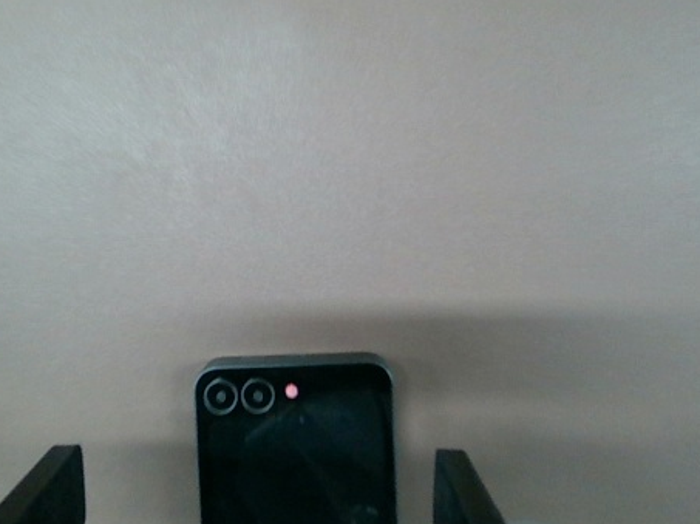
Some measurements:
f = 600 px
**Question:** i need the depth for the black flip phone near (295,470)
Give it in millimetres. Roughly is fine. Number only.
**Answer:** 214

**Question:** To get my fingers lined up with the black flip phone near (295,470), which way and how far do I move sideways, in millimetres? Roughly is fine. Number only. Count right as positive.
**Answer:** 8

